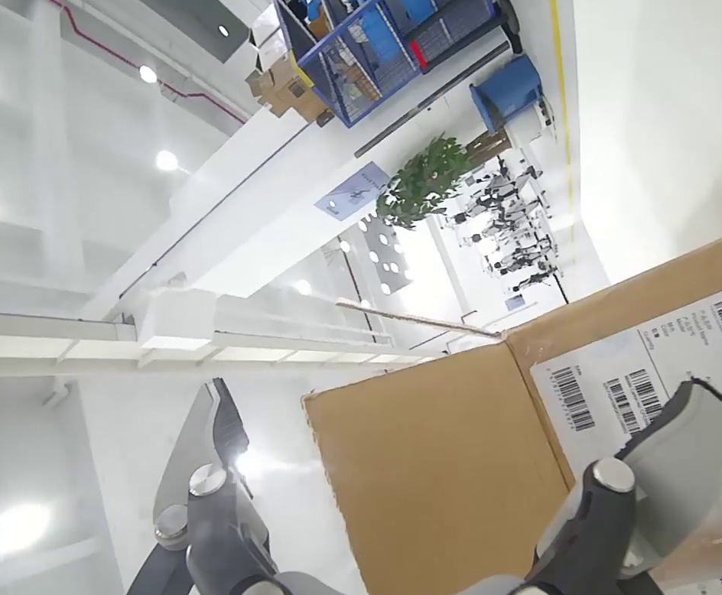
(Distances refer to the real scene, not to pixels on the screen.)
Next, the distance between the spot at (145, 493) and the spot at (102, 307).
Approx. 1.67 m.
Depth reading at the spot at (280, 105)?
Approx. 2.88 m.
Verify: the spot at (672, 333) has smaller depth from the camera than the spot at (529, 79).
Yes.
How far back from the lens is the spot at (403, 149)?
Approx. 3.08 m.
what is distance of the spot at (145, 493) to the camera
Approx. 3.09 m.
